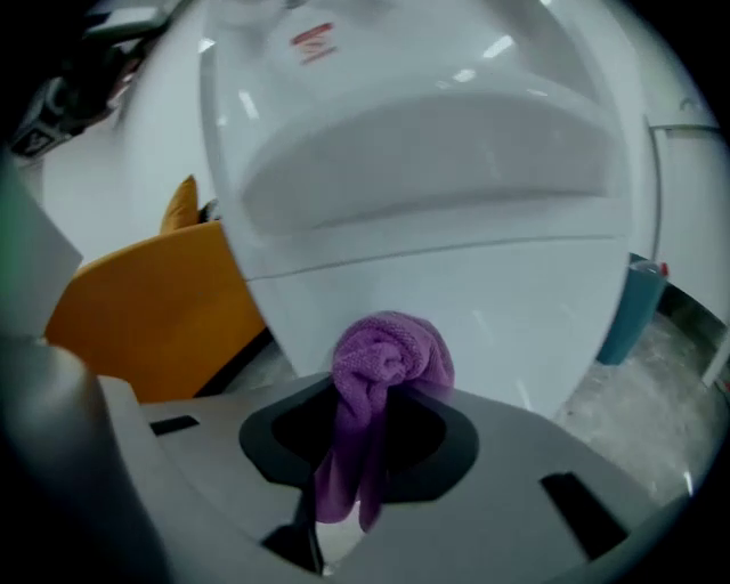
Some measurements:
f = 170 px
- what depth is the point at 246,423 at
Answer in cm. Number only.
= 4.4
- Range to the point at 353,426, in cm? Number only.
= 7.8
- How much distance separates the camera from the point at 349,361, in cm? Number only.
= 8.1
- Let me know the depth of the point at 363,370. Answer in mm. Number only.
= 78
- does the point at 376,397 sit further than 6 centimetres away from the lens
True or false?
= True
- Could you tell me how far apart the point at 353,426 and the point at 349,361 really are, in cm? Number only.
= 3.8
